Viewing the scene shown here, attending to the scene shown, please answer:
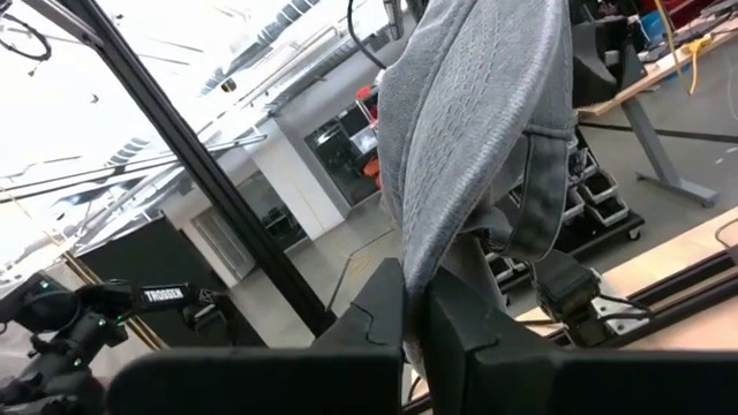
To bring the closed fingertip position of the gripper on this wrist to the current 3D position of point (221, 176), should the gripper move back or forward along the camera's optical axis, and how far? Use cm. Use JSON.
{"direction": "forward", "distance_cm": 46.7}

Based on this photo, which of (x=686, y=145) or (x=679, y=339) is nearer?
(x=679, y=339)

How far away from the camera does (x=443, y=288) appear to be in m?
0.082

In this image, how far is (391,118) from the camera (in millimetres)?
121

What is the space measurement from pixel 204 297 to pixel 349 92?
200.60 inches

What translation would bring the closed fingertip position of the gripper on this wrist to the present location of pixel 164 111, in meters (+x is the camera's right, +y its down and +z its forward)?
(-0.315, -0.164, 0.435)

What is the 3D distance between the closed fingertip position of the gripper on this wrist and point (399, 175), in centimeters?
2.9

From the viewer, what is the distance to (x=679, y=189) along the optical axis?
212.5 centimetres

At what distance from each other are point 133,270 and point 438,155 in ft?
9.193

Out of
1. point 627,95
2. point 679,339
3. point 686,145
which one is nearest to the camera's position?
point 679,339

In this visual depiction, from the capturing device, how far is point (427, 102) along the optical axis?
0.356 feet

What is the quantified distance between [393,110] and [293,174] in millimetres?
5723

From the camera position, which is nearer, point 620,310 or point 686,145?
point 620,310

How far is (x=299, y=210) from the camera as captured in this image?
5.783 m

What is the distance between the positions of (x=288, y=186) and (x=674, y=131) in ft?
15.148

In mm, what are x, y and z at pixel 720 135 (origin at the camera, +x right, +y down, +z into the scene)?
(2285, -487, 2401)

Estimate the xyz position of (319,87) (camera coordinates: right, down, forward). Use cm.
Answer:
(-73.5, -179.2, 540.7)

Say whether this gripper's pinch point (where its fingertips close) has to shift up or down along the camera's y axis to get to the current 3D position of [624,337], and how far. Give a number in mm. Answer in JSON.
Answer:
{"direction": "down", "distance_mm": 179}

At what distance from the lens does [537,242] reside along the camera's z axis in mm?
115

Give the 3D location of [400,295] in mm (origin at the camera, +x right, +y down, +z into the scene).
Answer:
(6, 18, 79)

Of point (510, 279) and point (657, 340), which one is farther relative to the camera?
point (510, 279)

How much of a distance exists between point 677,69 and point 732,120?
1130mm

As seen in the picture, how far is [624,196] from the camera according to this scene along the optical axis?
245.0 centimetres

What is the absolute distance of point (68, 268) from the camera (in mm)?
2096

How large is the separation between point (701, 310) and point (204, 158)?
781 millimetres

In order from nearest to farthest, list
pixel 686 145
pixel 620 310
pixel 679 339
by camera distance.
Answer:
pixel 679 339, pixel 620 310, pixel 686 145

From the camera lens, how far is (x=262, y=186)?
564.2 centimetres
